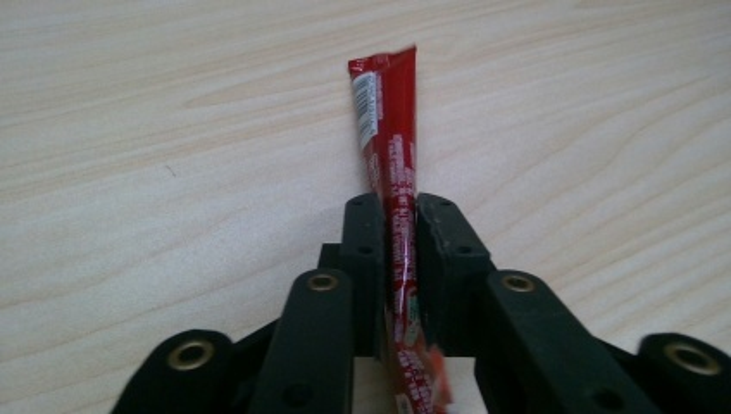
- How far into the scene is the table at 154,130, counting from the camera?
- 13.1 cm
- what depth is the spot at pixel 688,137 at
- 14.5 cm
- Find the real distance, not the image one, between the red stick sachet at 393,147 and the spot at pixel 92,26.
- 13.7 cm
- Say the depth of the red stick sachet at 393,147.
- 10.3 cm
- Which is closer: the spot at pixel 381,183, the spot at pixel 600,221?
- the spot at pixel 381,183
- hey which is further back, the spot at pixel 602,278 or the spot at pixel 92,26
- the spot at pixel 92,26
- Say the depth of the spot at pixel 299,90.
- 14.2 cm
